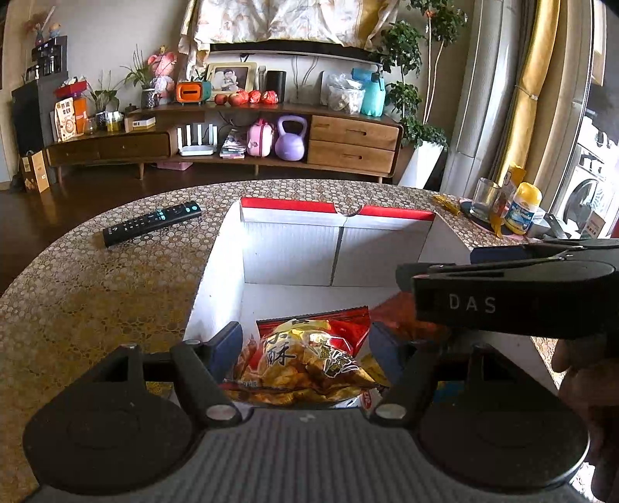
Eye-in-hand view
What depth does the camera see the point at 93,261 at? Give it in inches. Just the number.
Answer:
12.5
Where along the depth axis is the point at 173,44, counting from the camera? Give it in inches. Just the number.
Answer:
52.2
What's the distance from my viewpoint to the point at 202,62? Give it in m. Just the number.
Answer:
1.361
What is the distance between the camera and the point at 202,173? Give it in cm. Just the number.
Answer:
168.1
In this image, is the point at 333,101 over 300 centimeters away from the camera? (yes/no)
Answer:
no
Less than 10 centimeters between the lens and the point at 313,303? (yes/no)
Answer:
no
